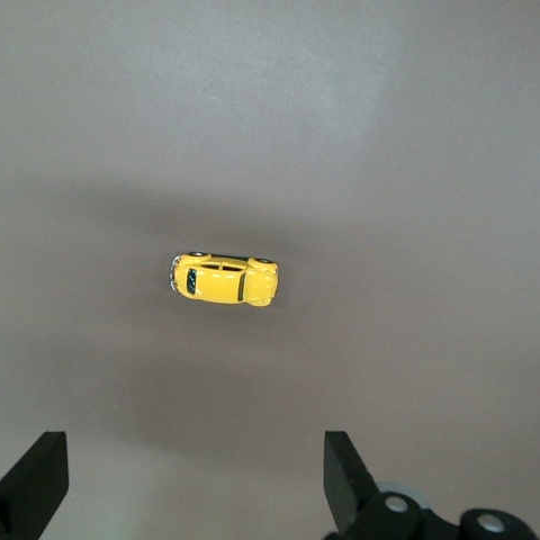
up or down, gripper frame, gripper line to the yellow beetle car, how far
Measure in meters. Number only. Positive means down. -0.038
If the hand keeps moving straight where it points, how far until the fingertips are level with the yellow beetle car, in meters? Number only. 0.265
